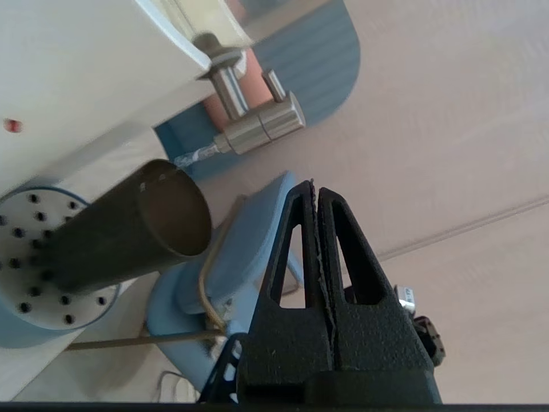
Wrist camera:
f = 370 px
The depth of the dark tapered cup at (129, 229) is 25.7 cm.
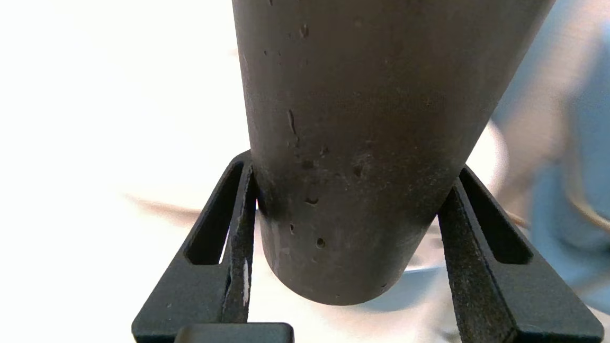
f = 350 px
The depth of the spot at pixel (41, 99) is 40.0 cm.
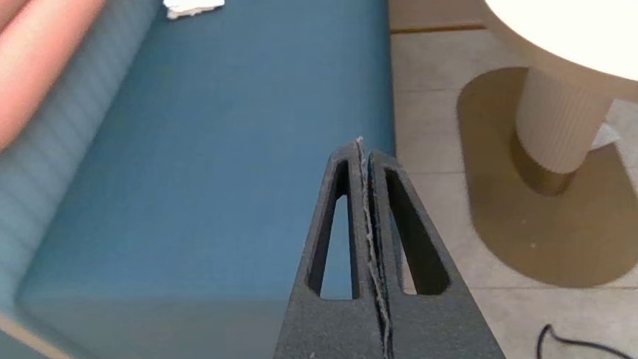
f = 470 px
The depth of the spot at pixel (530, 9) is 40.2 cm.
